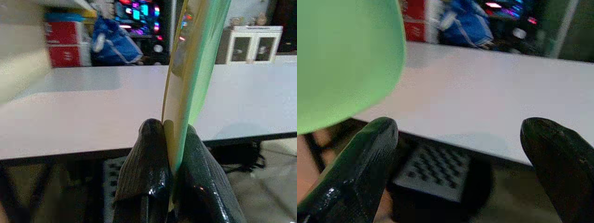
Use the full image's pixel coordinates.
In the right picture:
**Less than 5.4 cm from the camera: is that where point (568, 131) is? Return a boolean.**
false

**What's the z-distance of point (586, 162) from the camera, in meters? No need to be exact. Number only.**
0.06

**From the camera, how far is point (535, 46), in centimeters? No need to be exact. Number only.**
102

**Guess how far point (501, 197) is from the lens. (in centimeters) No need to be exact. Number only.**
94

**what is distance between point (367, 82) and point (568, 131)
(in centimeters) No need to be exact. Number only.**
20

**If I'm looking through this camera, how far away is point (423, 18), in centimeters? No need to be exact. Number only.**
89

